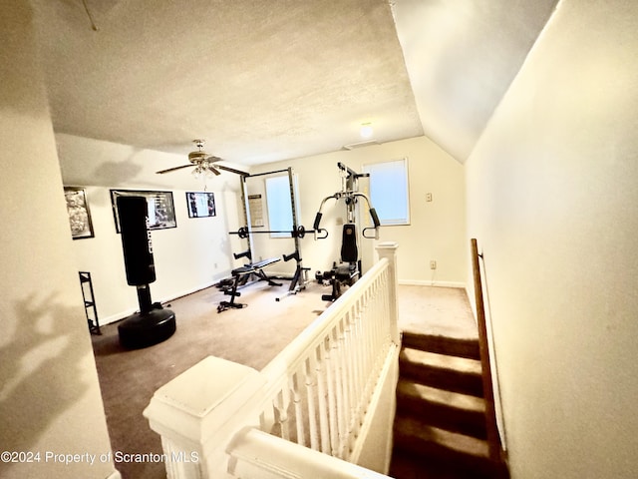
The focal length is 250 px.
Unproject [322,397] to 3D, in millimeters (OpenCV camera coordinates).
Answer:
(16, 724, 1140)

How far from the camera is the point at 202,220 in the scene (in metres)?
5.05

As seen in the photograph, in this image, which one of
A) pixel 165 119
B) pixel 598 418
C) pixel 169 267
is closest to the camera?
pixel 598 418

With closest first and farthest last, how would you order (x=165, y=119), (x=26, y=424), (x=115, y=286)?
(x=26, y=424) → (x=165, y=119) → (x=115, y=286)

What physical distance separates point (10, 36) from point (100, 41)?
413 mm

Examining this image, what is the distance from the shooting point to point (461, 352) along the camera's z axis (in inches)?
94.9

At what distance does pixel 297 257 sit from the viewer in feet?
14.9

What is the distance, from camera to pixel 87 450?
128 cm

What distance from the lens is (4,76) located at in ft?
3.52

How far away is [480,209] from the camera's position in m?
2.29

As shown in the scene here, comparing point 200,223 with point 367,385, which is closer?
point 367,385

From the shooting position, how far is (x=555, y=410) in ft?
2.77

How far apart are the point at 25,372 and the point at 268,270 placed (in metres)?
4.63

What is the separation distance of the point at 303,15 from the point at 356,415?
92.1 inches

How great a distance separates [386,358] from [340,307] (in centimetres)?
131

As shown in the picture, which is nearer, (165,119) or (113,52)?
(113,52)

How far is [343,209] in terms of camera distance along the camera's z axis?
4.63 metres

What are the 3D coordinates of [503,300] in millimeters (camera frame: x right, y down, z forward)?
(1152, 382, 1550)

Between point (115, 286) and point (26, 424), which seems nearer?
point (26, 424)

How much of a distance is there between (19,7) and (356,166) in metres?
3.94

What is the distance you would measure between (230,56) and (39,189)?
1.29 meters

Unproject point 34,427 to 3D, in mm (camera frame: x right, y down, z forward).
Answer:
(-1283, 847, 1121)

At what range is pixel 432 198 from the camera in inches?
155
